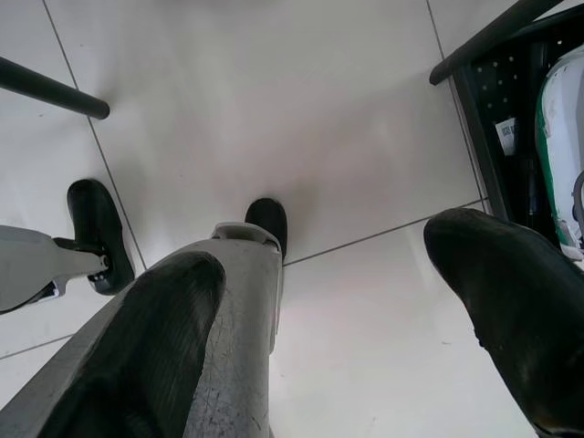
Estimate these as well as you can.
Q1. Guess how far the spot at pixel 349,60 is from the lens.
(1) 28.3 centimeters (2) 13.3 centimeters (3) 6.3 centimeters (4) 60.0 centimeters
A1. 4

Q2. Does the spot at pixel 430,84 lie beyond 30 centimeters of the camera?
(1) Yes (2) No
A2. 1

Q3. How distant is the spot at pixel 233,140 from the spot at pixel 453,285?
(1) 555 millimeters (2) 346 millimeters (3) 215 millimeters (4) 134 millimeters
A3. 1

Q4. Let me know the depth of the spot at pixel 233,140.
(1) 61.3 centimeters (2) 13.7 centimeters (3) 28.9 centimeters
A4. 1

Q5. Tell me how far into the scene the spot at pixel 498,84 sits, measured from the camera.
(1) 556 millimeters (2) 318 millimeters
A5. 1

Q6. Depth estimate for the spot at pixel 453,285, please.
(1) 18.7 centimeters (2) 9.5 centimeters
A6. 2

